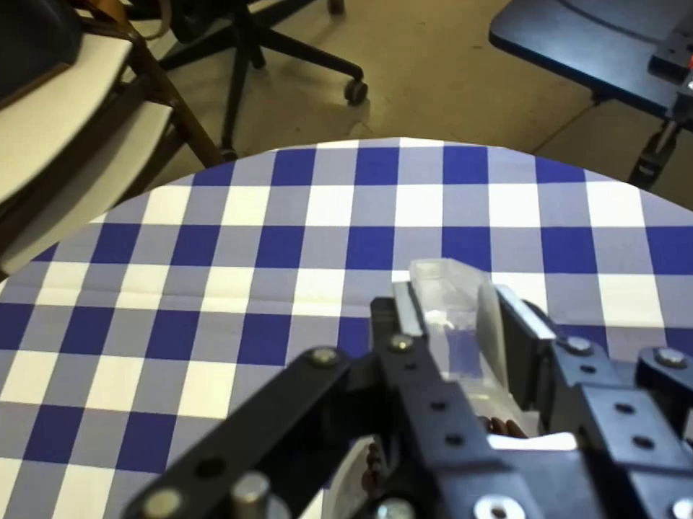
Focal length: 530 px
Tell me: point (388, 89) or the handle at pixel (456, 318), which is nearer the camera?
The handle at pixel (456, 318)

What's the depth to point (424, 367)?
Around 0.118 metres

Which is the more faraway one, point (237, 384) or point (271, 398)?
Point (237, 384)

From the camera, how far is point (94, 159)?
Around 0.951 metres

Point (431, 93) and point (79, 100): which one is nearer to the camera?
Point (79, 100)

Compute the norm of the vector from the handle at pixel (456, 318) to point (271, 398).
Around 0.075 metres

